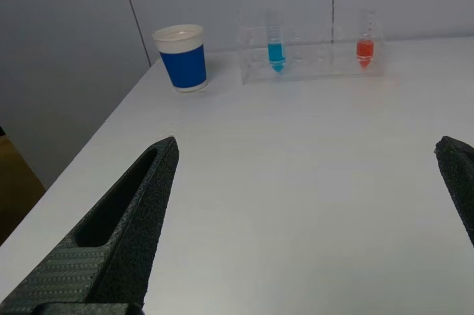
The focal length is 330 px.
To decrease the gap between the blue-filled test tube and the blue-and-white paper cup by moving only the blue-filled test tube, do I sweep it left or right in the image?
left
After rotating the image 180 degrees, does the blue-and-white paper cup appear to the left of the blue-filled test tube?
no
